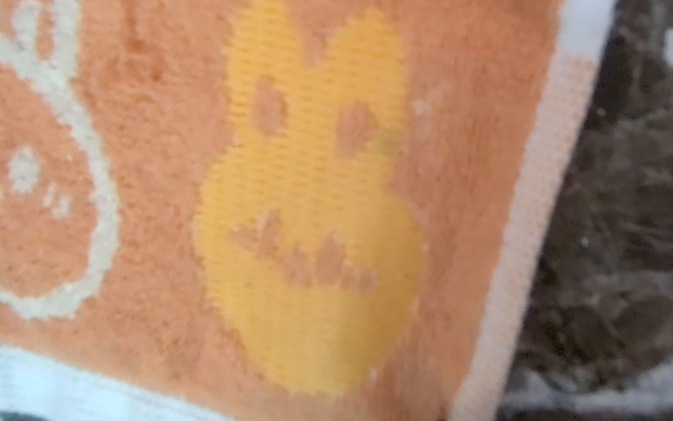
(1) If you stretched a string from the spot at pixel (568, 407) straight to the spot at pixel (202, 228), how long would it be in millimetres? Answer in a sentence.
Solution: A straight line from the spot at pixel (568, 407) to the spot at pixel (202, 228) would be 64 millimeters long.
(2) Tell me the distance from the viewpoint to the spot at pixel (276, 150). In millimetres, please. Answer in a sentence.
Solution: From the lens, the spot at pixel (276, 150) is about 94 millimeters away.
(3) depth check: the spot at pixel (202, 228) vs the spot at pixel (429, 112), which is farther
Answer in a sentence.
Solution: Of the spot at pixel (202, 228) and the spot at pixel (429, 112), the camera is farther from the spot at pixel (202, 228).
